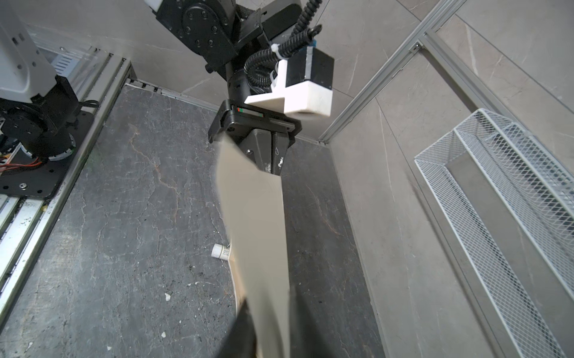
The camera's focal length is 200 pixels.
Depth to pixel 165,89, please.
The camera is 65.2cm from pixel 165,89.
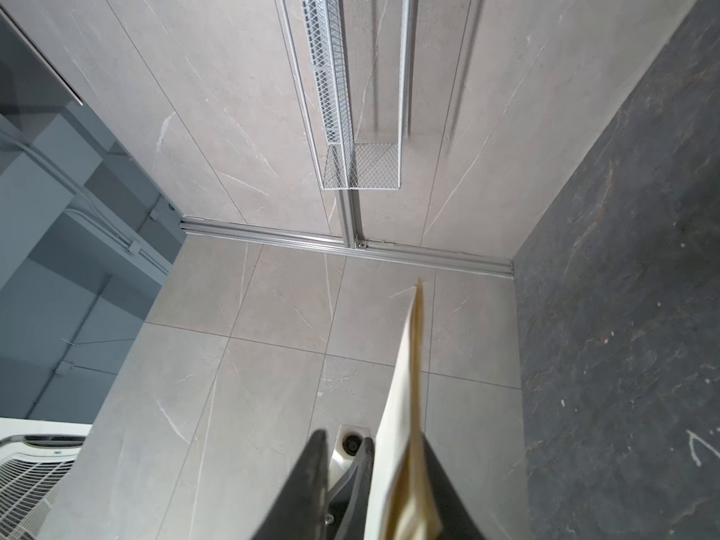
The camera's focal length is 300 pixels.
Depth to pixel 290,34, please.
The camera is 44.0cm from pixel 290,34.
